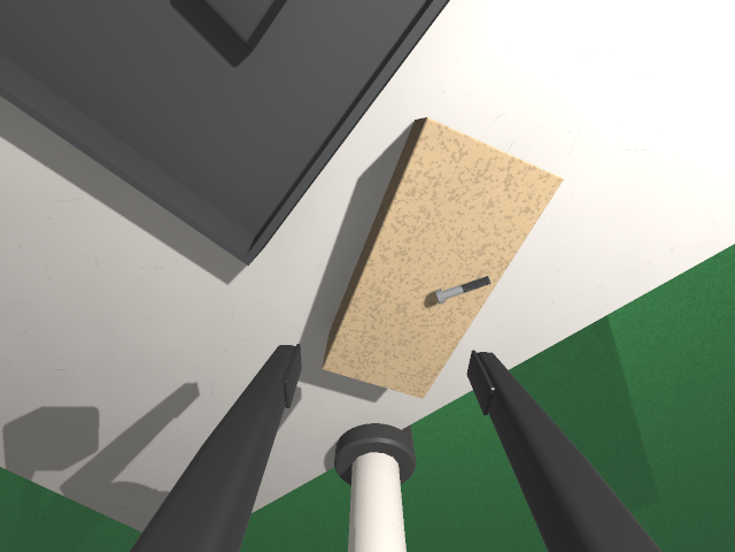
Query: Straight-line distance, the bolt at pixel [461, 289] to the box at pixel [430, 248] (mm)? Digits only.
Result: 33
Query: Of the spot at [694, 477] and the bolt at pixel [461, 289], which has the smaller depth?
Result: bolt at pixel [461, 289]
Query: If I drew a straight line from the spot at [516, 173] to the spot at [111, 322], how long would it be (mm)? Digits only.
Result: 345
